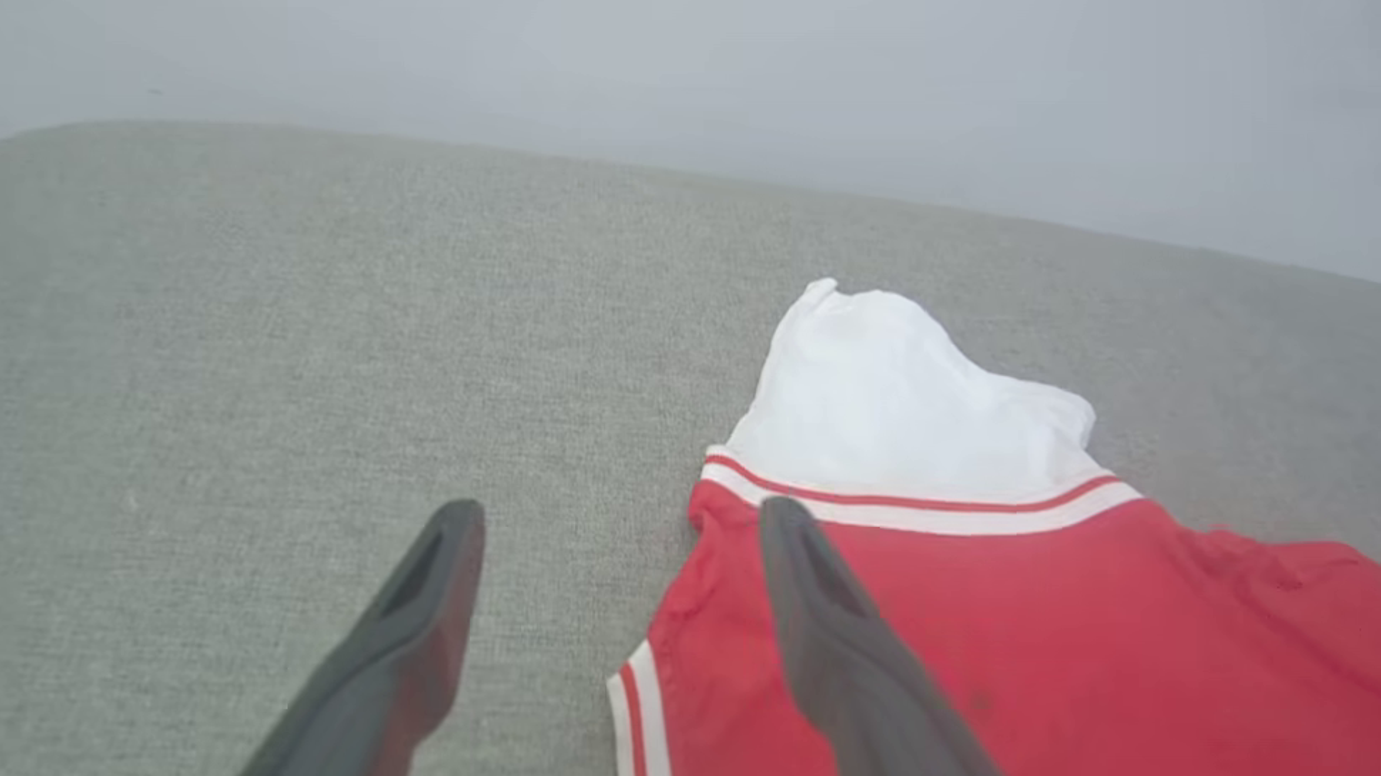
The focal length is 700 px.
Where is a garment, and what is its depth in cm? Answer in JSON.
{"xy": [1165, 722], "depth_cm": 21.5}
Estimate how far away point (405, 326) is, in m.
0.28
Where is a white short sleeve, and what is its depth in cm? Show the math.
Pixel: (896, 406)
Endpoints: (768, 355), (1053, 494)
Size in the image = √((1053 - 768)² + (494 - 355)²) = 317 px
Actual size ≈ 12.1 cm
Depth = focal length · actual size / size in the image = 700 · 12.1 / 317 = 26.7 cm
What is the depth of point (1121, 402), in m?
0.31
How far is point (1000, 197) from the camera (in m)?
0.59
